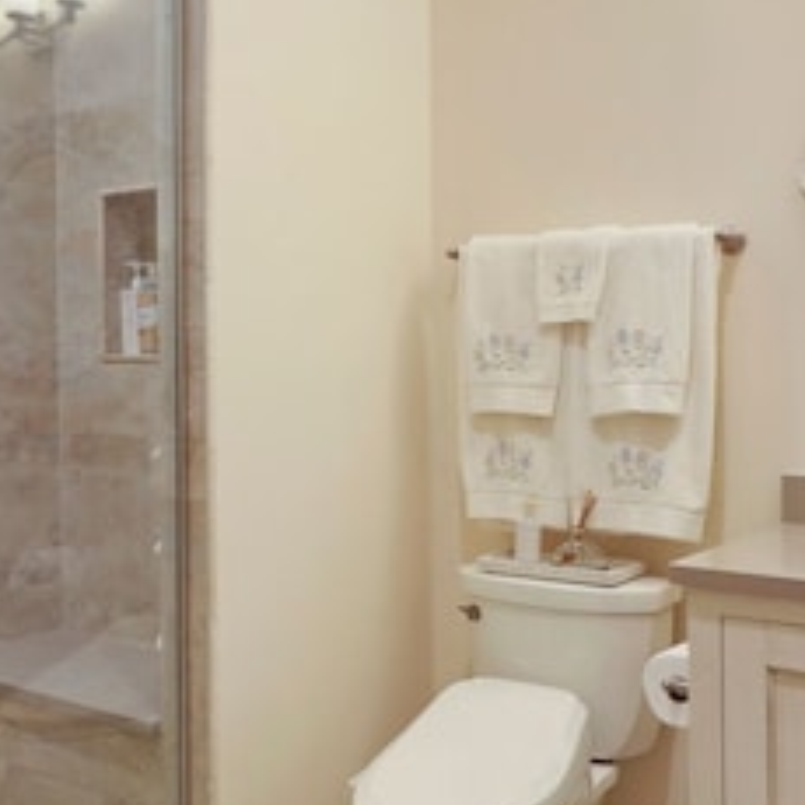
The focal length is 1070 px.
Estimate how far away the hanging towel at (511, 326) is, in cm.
223.4
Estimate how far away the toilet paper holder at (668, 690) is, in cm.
177.3
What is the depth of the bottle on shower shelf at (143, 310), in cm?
210.7
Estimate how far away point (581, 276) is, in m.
2.15
